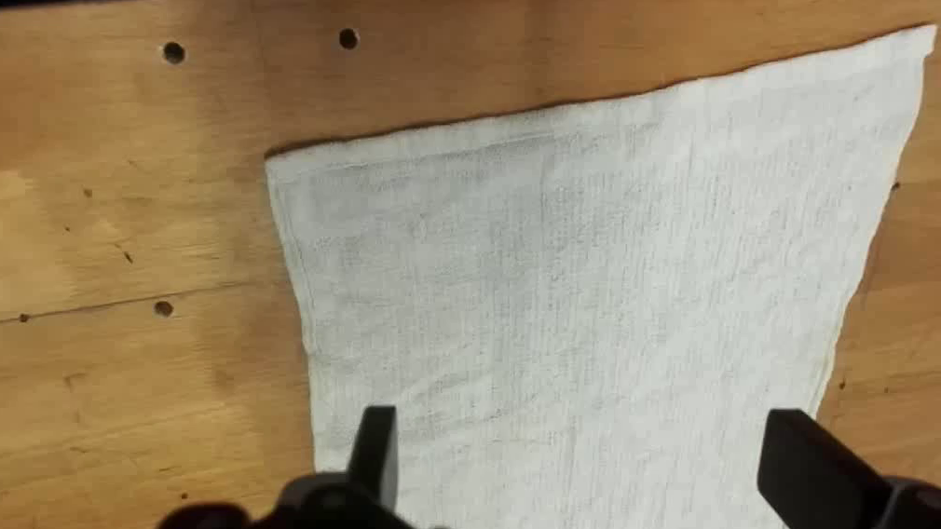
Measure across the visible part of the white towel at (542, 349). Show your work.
Real size ≈ 36.8 cm
Edge pixels: (311, 395), (854, 288)
Size in the image = √((854 − 311)² + (395 − 288)²) = 553 px
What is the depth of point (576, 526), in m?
0.52
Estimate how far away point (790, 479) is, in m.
0.15
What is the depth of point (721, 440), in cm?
51.0
